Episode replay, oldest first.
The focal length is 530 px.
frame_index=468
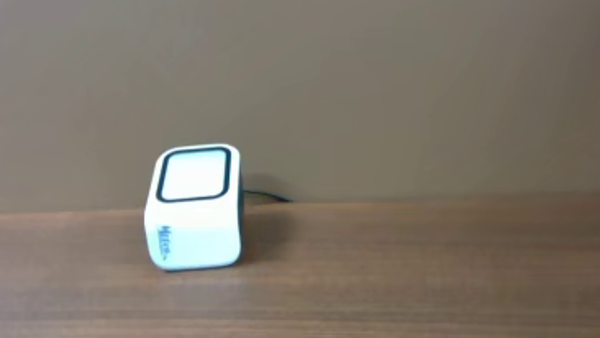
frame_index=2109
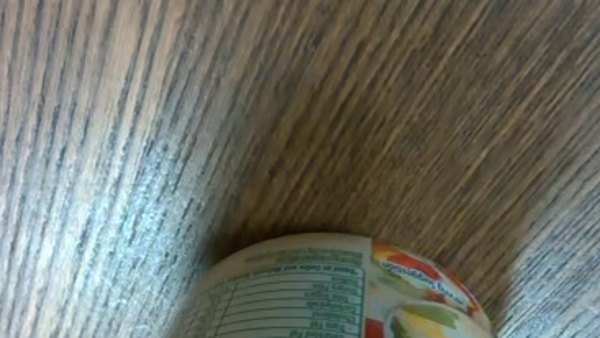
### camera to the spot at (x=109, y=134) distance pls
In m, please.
0.099

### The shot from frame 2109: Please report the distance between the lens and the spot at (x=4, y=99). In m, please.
0.100

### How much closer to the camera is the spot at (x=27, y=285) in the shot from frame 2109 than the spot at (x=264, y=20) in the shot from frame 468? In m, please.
0.456

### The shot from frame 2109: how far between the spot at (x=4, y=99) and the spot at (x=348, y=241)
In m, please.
0.068

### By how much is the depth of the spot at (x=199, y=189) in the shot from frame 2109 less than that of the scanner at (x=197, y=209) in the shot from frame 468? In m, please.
0.404

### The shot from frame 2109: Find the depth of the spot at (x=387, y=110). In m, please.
0.088

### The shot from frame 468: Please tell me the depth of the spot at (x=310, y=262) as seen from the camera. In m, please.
0.508

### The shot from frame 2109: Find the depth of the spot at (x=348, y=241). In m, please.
0.093

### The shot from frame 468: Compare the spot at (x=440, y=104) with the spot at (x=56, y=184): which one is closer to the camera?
spot at (x=440, y=104)

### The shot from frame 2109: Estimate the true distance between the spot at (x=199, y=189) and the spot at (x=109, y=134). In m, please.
0.019

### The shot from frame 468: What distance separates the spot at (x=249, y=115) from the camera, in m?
0.614

